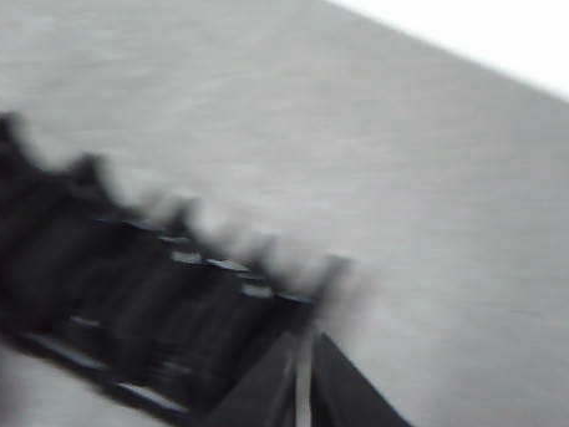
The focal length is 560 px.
Query: Give me the range from the camera to point 553,102.
A) 36.8 inches
B) 15.3 inches
C) 23.7 inches
D) 9.8 inches
Result: C
Query: Determine whether point 249,45 or point 85,212 is closer to the camera.
A) point 249,45
B) point 85,212
Result: B
Query: How far into the scene is point 474,206, counting from the camera?
A) 19.5 inches
B) 9.3 inches
C) 41.0 inches
Result: A
Query: Find the real distance, not the image one, between point 553,102 and point 85,212.
A) 5.6 inches
B) 10.4 inches
C) 19.3 inches
Result: C
